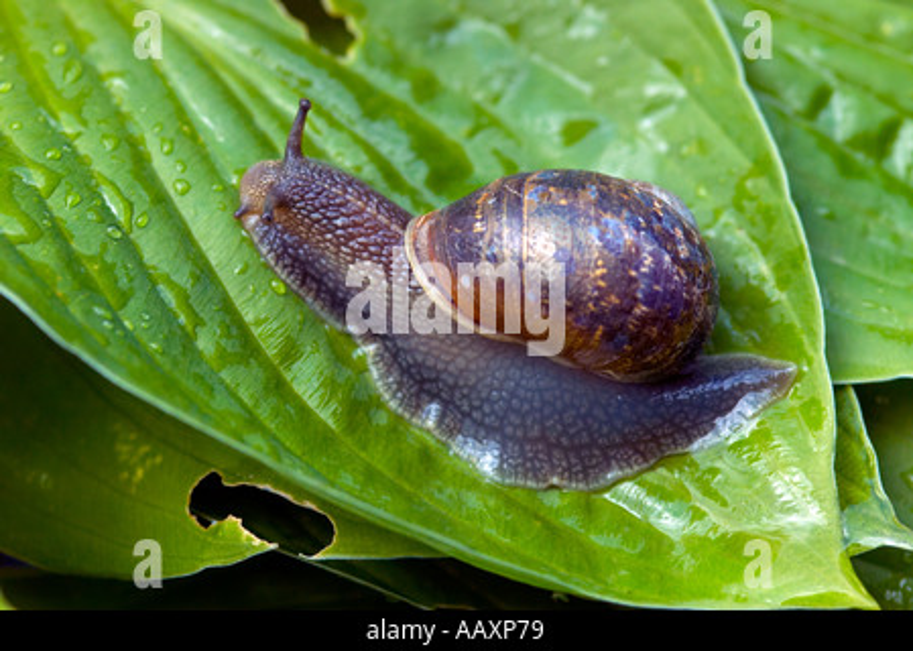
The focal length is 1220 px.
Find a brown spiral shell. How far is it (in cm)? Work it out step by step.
Position in the image: (594, 259)
Edge pixels: (411, 222), (716, 304)
Size in pixels = sqrt((716 - 411)^2 + (304 - 222)^2) = 316 px
True size ≈ 3.2 cm
Depth = focal length * true size / size in pixels = 1220 * 3.2 / 316 = 12.4 cm
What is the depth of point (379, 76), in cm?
14.1
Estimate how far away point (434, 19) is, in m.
0.14
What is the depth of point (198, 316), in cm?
12.0
